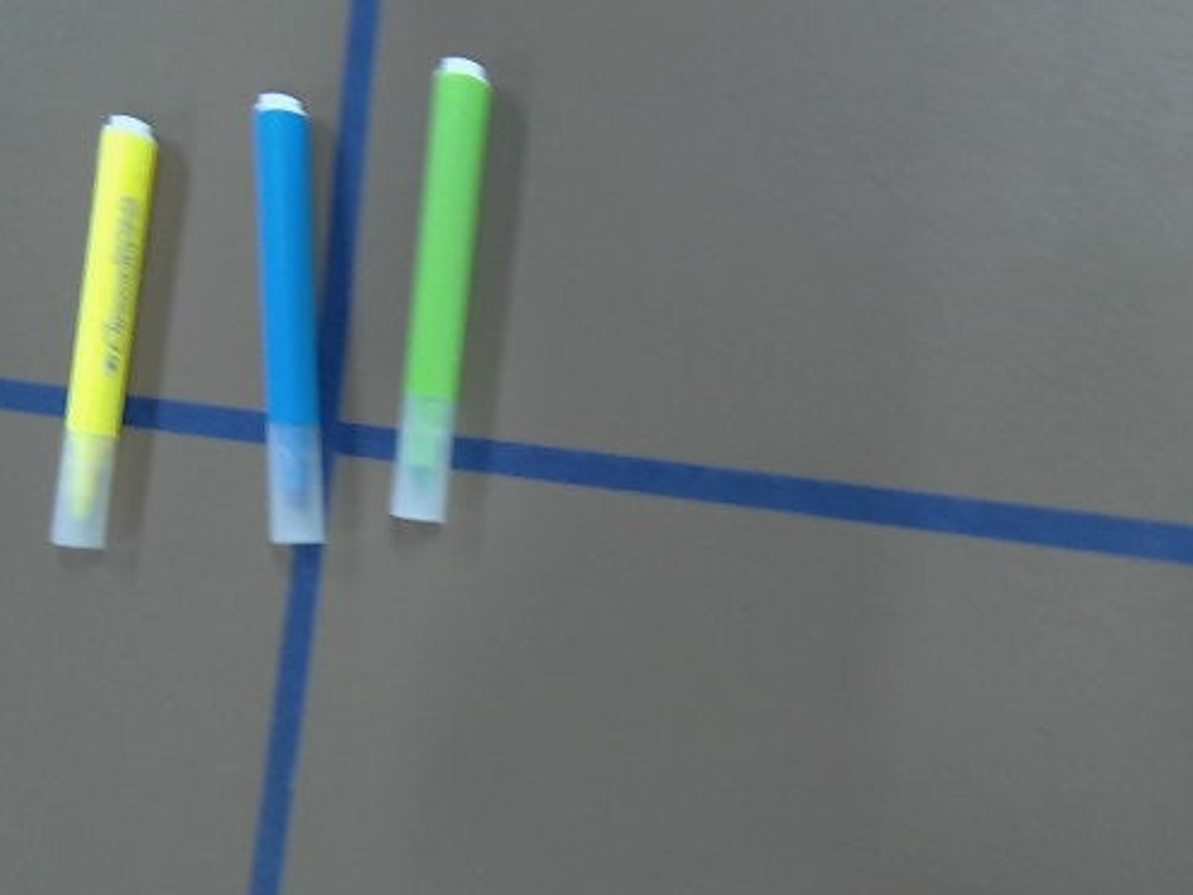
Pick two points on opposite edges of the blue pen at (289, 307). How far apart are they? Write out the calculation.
True size ≈ 13.4 cm
Opposite edges: (280, 94), (299, 543)
Size in the image = √((299 − 280)² + (543 − 94)²) = 449 px
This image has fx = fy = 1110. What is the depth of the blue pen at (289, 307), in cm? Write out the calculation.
Distance from the camera = focal length × true size / size in the image = 1110 × 13.4 / 449 = 33.1 cm
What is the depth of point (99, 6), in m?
0.360
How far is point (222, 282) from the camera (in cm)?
34.7
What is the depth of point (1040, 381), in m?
0.295
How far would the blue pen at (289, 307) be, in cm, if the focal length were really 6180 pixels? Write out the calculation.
Distance from the camera = focal length × true size / size in the image = 6180 × 13.4 / 449 = 184.4 cm
